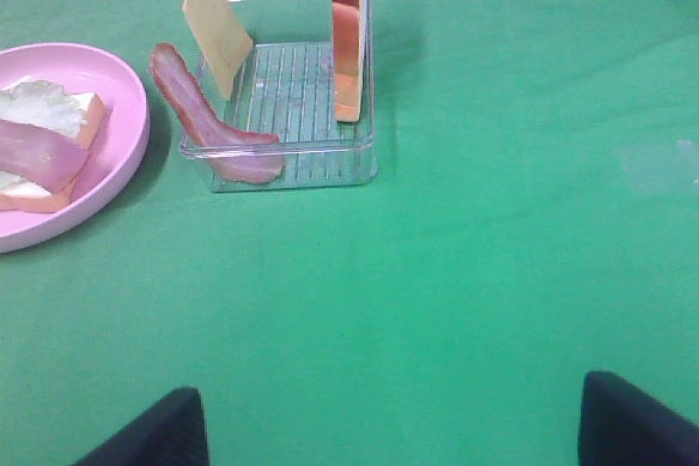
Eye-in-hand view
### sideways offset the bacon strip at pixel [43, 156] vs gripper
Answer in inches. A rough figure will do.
For the bacon strip at pixel [43, 156]: 9 inches to the left.

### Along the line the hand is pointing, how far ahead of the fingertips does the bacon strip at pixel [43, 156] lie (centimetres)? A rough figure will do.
32 centimetres in the pointing direction.

